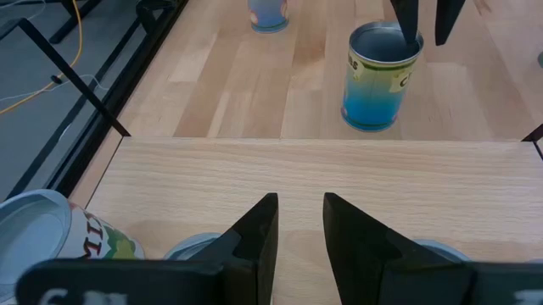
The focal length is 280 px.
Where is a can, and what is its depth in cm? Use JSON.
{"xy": [382, 58], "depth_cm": 25.7}
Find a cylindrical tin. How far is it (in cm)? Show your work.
Position in the image: (268, 15)
Endpoints: (250, 16), (287, 16)
Span in the image = 287 - 250 = 37 px
True span ≈ 6.0 cm
Distance from the camera = focal length × true span / span in the image = 280 × 6.0 / 37 = 45.4 cm
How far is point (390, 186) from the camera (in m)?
0.232
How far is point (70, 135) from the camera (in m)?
1.626
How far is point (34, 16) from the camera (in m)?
2.561
